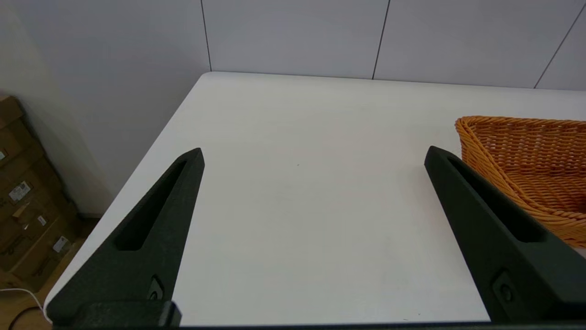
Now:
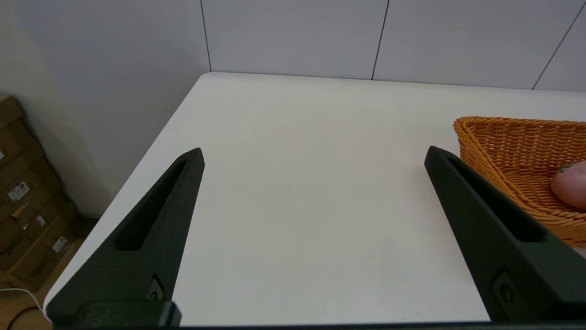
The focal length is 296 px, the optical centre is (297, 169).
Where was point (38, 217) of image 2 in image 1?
[39, 217]
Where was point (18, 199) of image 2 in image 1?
[19, 199]
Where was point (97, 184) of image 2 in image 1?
[98, 184]
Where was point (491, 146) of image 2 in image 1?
[493, 146]
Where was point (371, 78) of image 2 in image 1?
[372, 77]
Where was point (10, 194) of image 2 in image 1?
[11, 194]
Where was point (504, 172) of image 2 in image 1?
[506, 172]
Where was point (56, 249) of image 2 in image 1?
[57, 249]
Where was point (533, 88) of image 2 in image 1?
[534, 87]
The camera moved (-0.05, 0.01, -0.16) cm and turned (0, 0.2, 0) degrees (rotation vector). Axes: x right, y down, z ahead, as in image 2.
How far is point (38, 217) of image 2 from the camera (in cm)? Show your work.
Match in image 1: (39, 217)
Lens distortion: small
Without the rotation = (39, 217) rotated by (0, -0.2, 0) degrees = (37, 217)
Shift in x = 37 − 38 = -1 px, too small to triangulate
Depth ≈ 89.9 cm
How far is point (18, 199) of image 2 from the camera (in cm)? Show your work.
Match in image 1: (19, 199)
Lens distortion: small
Without the rotation = (19, 199) rotated by (0, -0.2, 0) degrees = (17, 199)
Shift in x = 17 − 18 = -1 px, too small to triangulate
Depth ≈ 82.9 cm
